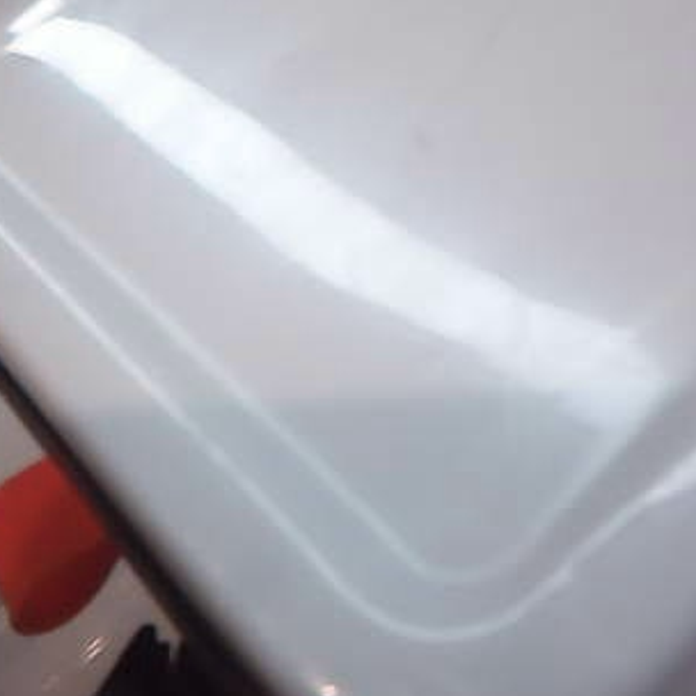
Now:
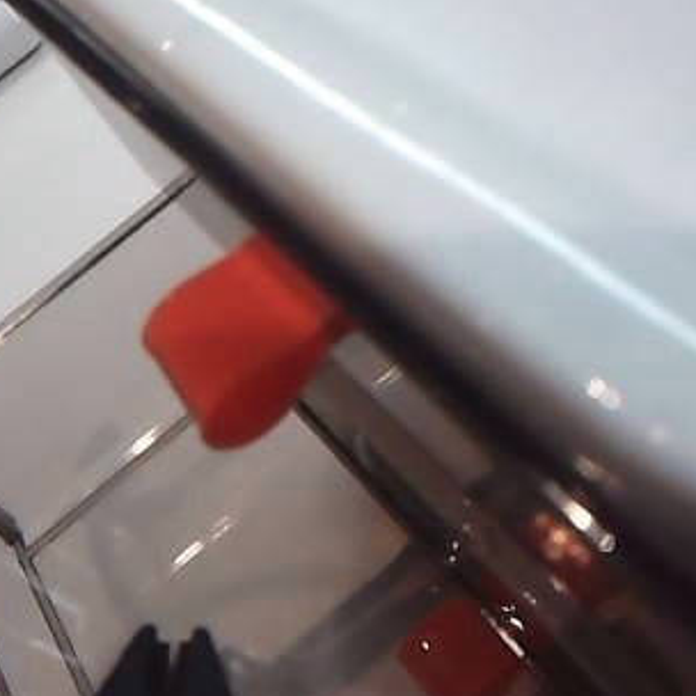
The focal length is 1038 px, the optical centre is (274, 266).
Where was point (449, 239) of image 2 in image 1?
[183, 499]
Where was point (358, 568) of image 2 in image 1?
out of view
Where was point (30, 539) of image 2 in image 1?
out of view
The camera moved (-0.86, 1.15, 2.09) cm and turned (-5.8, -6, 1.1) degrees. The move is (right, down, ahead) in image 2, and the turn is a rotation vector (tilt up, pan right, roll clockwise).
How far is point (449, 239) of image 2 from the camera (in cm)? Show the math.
Match in image 1: (183, 499)
Lens distortion: small
With the camera's turn undone = (183, 499) rotated by (5.8, 6, -1.1) degrees = (296, 391)
Disparity in x = 296 - 449 = -153 px
Pixels from centre = 296 - 274 = 22 px
Depth = (focal length × move right - pixels from centre × move ahead) / disparity = (1038 × (-0.86) - 22 × 2.09) / (-153) = (-892.68 - 45.98) / (-153) = -938.66 / (-153) = 6.1 cm
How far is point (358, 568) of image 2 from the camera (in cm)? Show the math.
Match in image 1: out of view, so can't triangulate
Depth ≈ 22.2 cm
